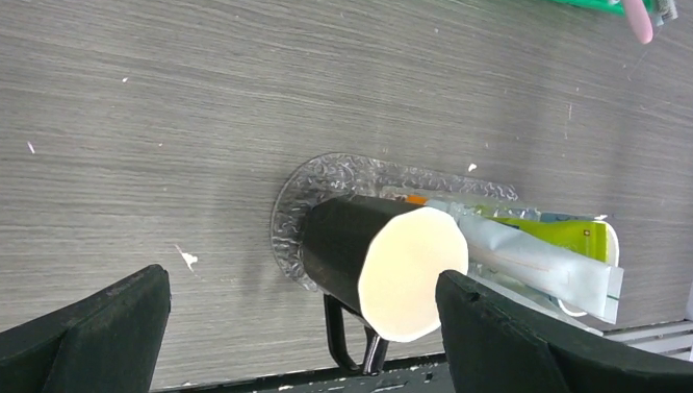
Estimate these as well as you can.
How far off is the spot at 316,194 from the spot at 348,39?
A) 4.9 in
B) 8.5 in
A)
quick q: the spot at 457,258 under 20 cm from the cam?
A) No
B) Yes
A)
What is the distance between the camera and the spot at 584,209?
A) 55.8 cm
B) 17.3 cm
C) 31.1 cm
A)
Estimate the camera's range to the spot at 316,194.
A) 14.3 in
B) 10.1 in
A)
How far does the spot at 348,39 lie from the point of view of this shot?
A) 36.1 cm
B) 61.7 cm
A)
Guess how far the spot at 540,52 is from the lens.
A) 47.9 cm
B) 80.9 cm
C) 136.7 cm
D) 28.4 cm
A)
